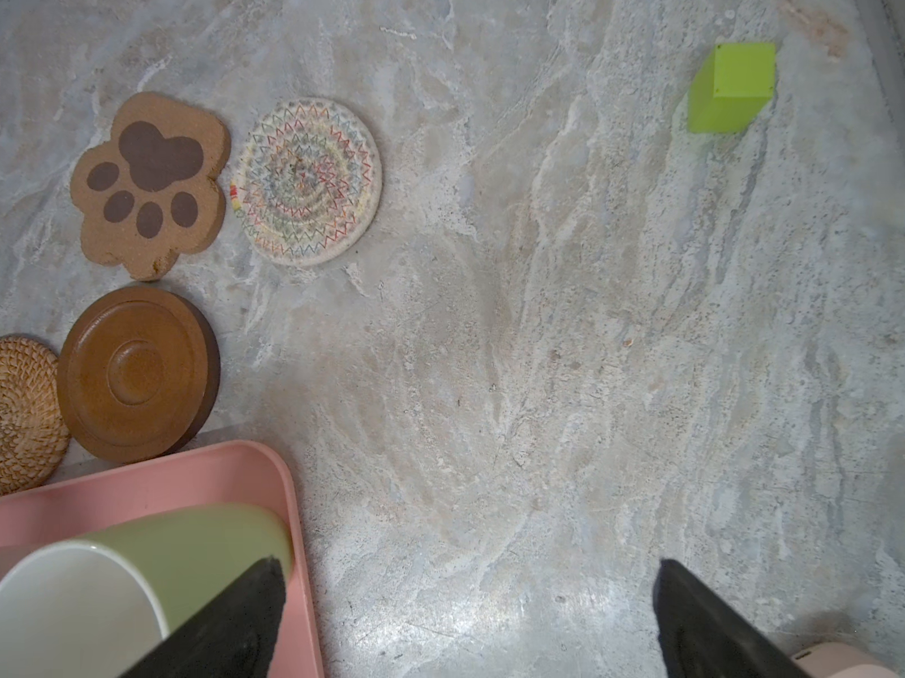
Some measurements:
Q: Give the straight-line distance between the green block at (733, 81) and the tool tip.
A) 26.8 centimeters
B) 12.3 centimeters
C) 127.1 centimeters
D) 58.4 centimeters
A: A
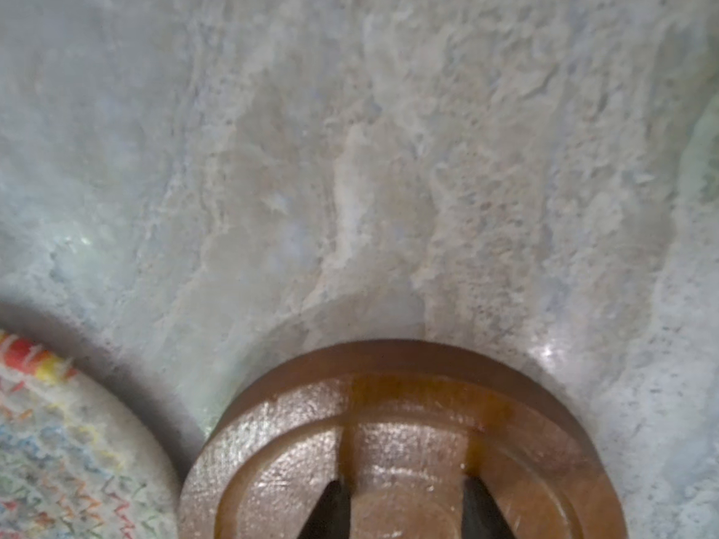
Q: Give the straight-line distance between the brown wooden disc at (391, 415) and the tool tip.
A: 2.1 centimeters
